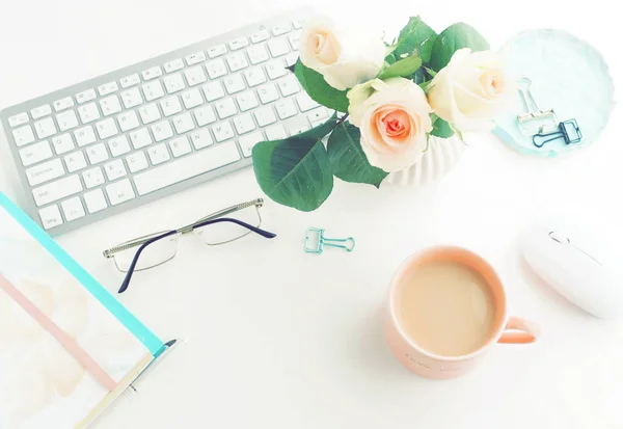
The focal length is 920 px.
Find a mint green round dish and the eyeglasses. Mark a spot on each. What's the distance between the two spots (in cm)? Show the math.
Mint green round dish: pixel (558, 87), depth ~ 81.4 cm
Eyeglasses: pixel (170, 238), depth ~ 77.4 cm
Difference in the image plane ~ 36.3 cm
Depth difference = 81.4 - 77.4 = 4.0 cm
Straight-line distance = sqrt(difference in the image plane**2 + depth difference**2) = sqrt(36.3**2 + 4.0**2) = 36.5 cm
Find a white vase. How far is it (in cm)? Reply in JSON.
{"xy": [431, 162], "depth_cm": 75.3}
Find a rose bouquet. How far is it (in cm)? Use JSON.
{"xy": [381, 106], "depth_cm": 58.5}
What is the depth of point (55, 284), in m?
0.733
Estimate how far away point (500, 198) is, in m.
0.791
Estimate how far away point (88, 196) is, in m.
0.774
